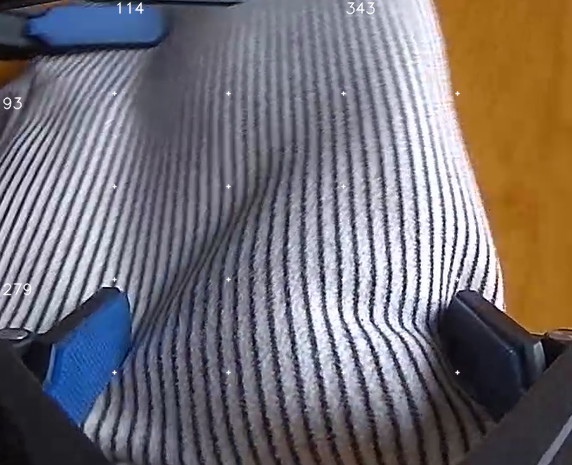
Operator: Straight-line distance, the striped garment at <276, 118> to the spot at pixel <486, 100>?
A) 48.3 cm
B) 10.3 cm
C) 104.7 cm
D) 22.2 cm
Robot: B
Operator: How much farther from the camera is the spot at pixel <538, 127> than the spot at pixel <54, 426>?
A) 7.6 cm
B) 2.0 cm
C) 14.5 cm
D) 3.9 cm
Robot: C
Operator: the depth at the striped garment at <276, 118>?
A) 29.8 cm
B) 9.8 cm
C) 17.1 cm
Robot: C
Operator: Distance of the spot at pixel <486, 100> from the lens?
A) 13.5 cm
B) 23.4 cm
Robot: B
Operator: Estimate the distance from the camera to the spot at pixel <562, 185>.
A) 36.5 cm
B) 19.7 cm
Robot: B
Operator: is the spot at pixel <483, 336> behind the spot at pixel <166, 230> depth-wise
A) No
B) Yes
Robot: A
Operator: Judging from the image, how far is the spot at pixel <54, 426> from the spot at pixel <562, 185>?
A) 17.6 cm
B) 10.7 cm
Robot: A
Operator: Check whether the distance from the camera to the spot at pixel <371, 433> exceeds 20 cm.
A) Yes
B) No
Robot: B
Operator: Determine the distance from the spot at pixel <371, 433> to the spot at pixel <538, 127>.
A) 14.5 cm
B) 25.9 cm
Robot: A
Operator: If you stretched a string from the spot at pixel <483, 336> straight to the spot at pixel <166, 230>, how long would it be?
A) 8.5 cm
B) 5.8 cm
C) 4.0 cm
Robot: A
